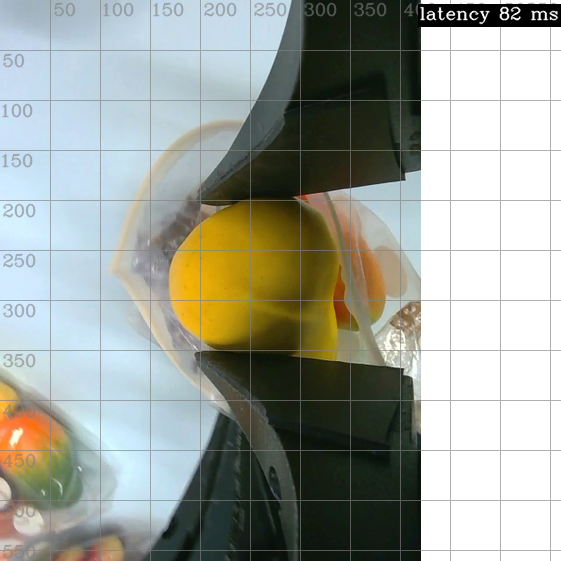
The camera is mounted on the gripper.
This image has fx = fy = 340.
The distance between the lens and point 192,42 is 28 centimetres.
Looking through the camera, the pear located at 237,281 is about 11 centimetres away.
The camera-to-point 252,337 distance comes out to 12 centimetres.
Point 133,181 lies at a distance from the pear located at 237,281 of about 25 centimetres.
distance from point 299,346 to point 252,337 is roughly 2 centimetres
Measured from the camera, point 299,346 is 12 centimetres away.
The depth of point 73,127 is 34 centimetres.
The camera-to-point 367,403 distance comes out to 8 centimetres.
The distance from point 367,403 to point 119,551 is 44 centimetres.
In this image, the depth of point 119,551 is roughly 39 centimetres.
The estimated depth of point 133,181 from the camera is 32 centimetres.
